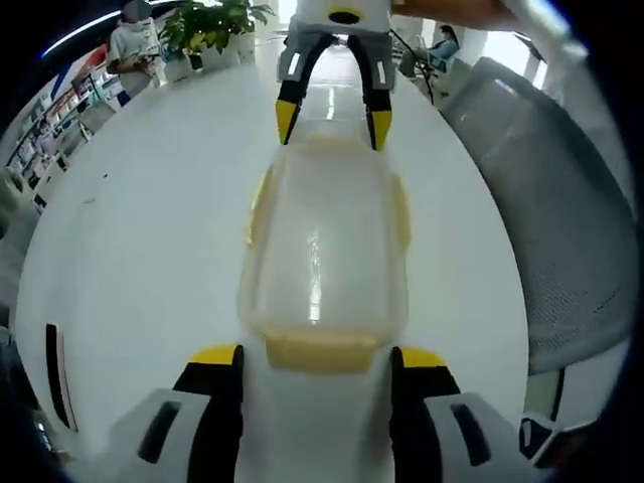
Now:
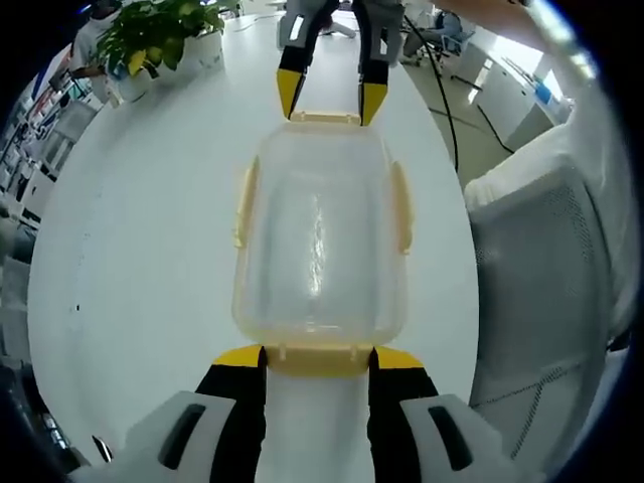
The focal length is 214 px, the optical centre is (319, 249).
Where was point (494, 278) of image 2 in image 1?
[468, 134]
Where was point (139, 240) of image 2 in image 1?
[197, 116]
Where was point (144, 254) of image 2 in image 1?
[202, 119]
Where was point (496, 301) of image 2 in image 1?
[476, 145]
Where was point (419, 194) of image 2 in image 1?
[398, 96]
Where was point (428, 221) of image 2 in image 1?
[406, 104]
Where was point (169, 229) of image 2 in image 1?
[228, 106]
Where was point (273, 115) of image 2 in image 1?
hidden
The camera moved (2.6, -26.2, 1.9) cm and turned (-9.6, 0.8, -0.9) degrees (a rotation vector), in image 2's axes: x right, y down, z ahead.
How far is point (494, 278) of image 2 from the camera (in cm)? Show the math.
In image 1: (468, 134)
Lens distortion: too large to triangulate
Estimated depth ≈ 19.9 cm
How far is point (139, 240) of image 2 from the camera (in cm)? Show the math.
In image 1: (197, 116)
Lens distortion: too large to triangulate
Estimated depth ≈ 20.4 cm
